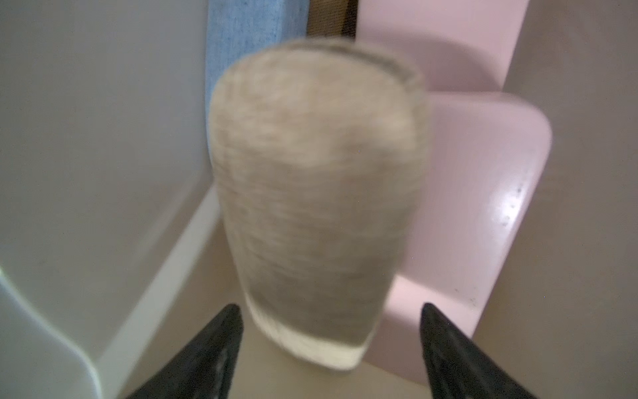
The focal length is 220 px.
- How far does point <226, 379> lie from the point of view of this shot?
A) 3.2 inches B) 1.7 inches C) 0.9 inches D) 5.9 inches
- A
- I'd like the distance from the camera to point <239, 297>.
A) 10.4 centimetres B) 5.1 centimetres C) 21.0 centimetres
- C
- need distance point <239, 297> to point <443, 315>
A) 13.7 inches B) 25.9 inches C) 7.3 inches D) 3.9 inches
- C
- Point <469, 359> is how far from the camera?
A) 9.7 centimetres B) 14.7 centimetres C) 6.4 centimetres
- C
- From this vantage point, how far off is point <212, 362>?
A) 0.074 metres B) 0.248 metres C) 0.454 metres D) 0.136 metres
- A
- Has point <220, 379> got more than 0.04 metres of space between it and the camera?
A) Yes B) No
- A
